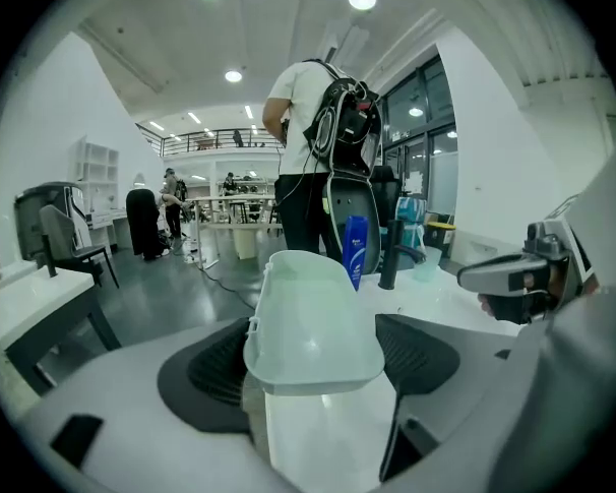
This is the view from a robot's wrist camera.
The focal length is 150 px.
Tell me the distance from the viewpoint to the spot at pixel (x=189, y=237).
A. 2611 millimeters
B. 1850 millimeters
A
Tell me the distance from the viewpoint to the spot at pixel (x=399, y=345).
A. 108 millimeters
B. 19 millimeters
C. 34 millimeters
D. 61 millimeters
D
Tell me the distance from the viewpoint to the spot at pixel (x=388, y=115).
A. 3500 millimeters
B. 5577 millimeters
A
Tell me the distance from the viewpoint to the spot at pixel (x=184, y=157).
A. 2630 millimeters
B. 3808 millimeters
B
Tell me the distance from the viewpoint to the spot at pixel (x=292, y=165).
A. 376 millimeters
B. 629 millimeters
B
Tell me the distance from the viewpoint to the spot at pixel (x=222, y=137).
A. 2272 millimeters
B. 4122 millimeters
B
